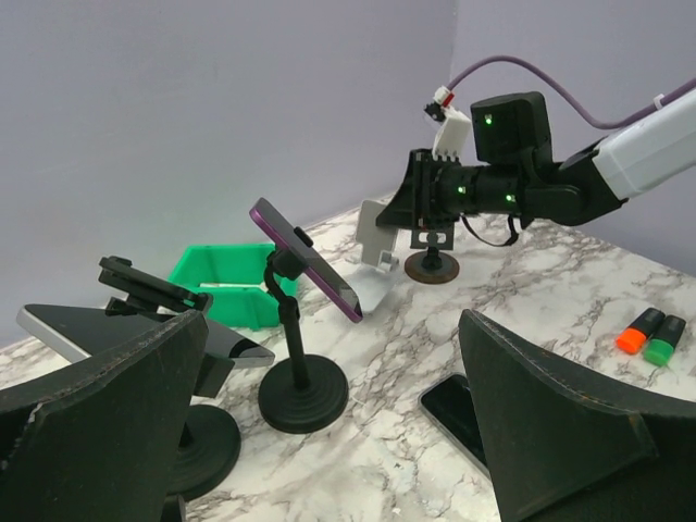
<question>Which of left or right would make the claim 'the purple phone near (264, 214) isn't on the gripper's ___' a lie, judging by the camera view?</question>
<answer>left</answer>
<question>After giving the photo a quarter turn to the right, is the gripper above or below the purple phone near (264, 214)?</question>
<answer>below</answer>
